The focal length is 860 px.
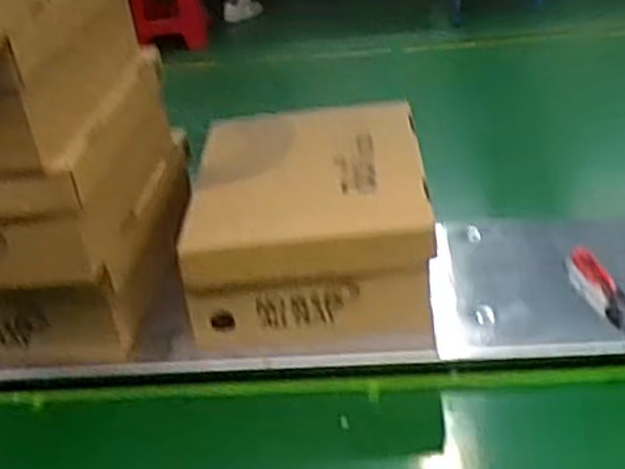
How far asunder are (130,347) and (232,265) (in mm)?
151

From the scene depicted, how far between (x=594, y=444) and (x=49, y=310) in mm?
516

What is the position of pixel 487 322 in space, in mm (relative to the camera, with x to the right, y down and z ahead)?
(176, 88, 861)

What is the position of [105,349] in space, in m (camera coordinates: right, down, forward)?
(-0.211, 0.117, 0.876)

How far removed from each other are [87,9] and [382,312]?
0.388 metres

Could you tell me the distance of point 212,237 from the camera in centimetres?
79.5

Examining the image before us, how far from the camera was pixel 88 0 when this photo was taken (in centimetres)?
77.1

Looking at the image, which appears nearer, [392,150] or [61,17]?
[61,17]

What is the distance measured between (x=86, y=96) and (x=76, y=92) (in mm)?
17

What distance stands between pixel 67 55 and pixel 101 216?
0.466ft

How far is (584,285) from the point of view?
0.865 m

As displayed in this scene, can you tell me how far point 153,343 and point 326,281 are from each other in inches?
8.24

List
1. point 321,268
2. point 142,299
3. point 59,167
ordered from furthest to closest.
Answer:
point 142,299, point 321,268, point 59,167

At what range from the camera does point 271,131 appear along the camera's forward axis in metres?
0.952

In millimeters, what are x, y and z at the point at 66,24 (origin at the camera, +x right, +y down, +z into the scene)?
(-208, -177, 725)

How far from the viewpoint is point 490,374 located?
80.4 centimetres

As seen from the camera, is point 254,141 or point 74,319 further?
point 254,141

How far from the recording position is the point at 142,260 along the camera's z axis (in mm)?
883

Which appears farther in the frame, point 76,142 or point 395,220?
point 395,220

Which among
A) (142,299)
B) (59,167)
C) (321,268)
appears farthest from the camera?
(142,299)

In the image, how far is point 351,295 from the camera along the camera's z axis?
81.4 cm

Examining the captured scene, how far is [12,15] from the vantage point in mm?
648

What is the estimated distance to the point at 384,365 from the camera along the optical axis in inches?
33.36
